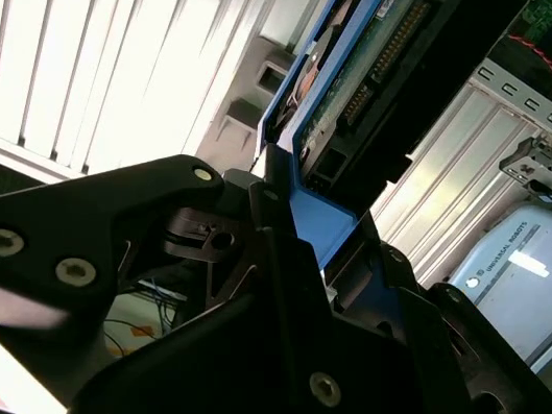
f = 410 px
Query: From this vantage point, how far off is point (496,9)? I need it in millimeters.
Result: 102 millimeters.
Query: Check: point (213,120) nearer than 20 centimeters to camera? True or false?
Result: False.
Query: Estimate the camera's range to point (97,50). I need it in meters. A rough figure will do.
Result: 0.45 meters.
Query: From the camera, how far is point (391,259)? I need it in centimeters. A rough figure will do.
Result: 12 centimeters.
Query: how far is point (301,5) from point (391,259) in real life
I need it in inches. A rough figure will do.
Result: 15 inches.
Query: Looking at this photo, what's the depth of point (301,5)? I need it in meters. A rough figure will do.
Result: 0.42 meters.
